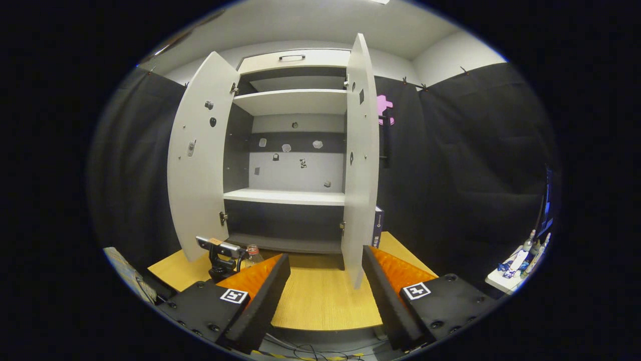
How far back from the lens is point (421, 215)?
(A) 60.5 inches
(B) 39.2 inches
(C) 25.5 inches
B
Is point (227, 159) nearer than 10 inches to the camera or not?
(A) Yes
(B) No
B
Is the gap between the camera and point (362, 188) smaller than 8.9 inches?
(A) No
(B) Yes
A
